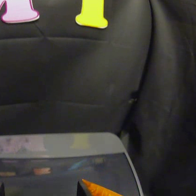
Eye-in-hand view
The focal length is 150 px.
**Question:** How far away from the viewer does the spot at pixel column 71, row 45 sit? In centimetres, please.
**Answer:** About 56.1 cm from the camera.

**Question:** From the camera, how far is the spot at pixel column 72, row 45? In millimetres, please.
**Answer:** Estimated at 562 mm.

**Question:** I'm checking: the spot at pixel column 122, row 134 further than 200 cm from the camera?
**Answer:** no

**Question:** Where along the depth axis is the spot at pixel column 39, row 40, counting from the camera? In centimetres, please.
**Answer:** The spot at pixel column 39, row 40 sits about 50.3 cm away.

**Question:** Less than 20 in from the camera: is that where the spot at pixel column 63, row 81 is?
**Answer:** no

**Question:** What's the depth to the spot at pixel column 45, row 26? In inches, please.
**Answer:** Its depth is about 19.3 in.

